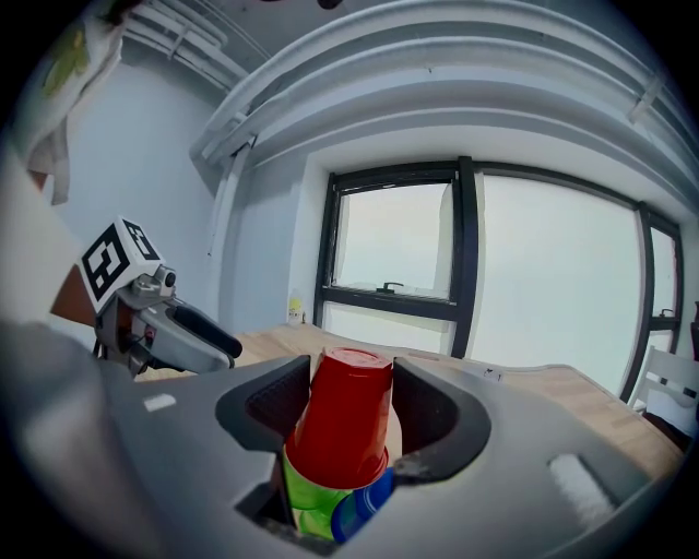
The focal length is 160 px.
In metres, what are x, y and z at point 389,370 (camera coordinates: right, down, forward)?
(0.025, 0.064, 0.100)

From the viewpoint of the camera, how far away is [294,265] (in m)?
0.923

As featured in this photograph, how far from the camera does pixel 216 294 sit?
3.319 ft

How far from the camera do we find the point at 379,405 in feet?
0.311

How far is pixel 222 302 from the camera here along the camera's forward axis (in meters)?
1.154

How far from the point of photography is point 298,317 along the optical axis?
2.738 feet

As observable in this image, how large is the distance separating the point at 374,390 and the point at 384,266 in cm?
97.0

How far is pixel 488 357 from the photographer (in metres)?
0.699

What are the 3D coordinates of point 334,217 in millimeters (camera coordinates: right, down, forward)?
(-120, -411, 1128)

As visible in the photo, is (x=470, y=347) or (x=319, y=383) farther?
(x=470, y=347)

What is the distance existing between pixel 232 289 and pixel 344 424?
152.7 cm

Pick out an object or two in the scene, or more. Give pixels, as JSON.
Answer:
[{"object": "green cup", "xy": [306, 492]}, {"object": "blue cup", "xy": [366, 501]}]

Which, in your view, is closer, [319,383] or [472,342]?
[319,383]

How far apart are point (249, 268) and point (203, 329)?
1.090 meters

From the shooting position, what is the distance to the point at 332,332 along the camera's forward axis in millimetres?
1132

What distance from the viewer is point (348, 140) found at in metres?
0.780

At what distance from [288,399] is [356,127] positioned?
1.164 meters

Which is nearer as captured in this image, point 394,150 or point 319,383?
point 319,383
